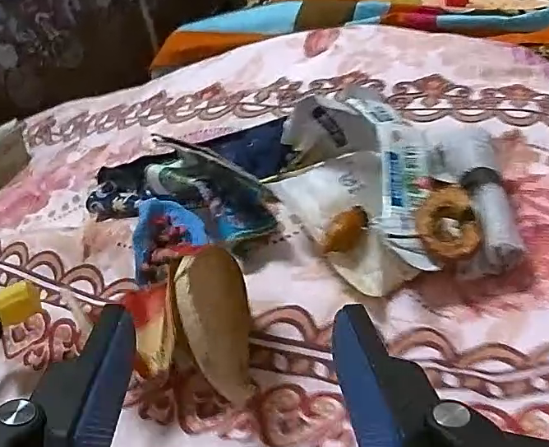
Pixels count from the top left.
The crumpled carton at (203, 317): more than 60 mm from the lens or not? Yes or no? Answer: Yes.
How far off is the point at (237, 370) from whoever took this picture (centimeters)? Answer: Around 14.5 cm.
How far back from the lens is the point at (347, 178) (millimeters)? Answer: Around 206 mm.
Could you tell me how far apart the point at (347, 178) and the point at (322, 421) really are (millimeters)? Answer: Around 101 mm.
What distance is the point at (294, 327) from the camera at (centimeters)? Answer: Around 17.3 cm.
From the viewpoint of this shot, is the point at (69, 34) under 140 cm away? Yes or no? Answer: Yes.
